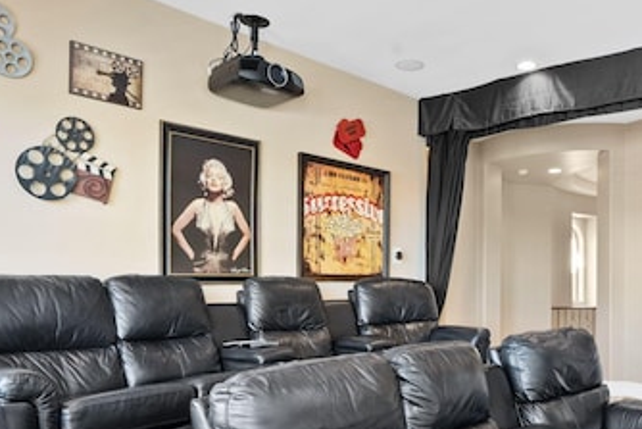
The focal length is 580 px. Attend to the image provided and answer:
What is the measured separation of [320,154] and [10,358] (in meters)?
2.87

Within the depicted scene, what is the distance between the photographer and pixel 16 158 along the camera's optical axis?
11.8ft

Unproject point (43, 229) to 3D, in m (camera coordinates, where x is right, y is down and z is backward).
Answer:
(-1.59, 0.11, -3.67)

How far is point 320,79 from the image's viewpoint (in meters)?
5.21

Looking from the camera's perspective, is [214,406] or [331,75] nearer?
[214,406]

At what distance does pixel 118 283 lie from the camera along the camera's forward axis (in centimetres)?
357

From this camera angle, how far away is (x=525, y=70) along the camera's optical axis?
16.3ft

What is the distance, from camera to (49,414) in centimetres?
242

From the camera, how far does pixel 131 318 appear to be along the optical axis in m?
3.48

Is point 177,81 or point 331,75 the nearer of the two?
point 177,81

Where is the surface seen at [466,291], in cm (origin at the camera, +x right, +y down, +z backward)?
(164, 86, -625)

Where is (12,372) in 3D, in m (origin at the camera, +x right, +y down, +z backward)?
(-1.19, 0.63, -2.40)

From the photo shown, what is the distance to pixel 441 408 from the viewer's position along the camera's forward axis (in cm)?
206

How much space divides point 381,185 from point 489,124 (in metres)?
1.17

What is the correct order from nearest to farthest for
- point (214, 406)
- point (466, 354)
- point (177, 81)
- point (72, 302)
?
point (214, 406), point (466, 354), point (72, 302), point (177, 81)

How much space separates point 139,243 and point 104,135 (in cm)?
70

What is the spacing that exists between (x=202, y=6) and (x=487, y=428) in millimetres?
3392

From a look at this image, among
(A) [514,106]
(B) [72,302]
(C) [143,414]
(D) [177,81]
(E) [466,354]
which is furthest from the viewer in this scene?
(A) [514,106]

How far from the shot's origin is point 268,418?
162 centimetres

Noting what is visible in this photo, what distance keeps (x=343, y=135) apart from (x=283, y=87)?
115cm

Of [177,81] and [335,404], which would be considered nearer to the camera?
[335,404]

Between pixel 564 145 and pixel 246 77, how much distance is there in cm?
376

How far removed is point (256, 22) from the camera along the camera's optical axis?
436cm
